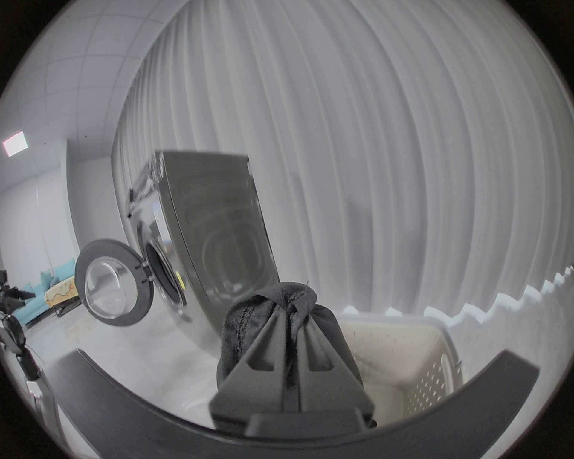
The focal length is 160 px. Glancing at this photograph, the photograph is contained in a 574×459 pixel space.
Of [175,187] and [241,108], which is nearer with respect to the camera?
[175,187]

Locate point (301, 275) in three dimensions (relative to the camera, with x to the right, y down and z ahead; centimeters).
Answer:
(7.0, 23.3, 75.7)

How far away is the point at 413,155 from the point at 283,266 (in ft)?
2.272

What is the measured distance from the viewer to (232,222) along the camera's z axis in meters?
0.533

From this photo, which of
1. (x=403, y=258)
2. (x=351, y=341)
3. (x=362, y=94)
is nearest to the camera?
(x=351, y=341)

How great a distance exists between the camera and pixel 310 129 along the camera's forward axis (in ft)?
1.700

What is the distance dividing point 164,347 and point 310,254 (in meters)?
1.038

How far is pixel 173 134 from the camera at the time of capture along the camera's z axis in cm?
90.9

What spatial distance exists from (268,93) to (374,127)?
1.619 ft

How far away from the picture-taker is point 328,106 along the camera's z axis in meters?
0.469

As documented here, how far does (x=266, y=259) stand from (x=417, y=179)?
2.153 ft

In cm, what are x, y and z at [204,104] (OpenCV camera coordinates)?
(-53.5, -80.4, 74.8)

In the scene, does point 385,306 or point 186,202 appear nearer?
point 186,202

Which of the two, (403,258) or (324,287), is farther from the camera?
(324,287)

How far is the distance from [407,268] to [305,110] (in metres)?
0.708

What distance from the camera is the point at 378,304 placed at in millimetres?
551

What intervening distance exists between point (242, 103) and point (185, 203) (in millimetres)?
535

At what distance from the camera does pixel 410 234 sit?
0.457m

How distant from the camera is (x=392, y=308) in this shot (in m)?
0.537

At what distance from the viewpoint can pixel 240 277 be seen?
537 millimetres

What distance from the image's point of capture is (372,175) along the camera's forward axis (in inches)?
17.37

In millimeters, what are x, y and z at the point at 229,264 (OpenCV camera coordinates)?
(-198, 118, 499)

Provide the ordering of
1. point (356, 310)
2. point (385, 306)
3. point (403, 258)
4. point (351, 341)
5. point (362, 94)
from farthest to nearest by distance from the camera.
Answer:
1. point (356, 310)
2. point (385, 306)
3. point (403, 258)
4. point (362, 94)
5. point (351, 341)
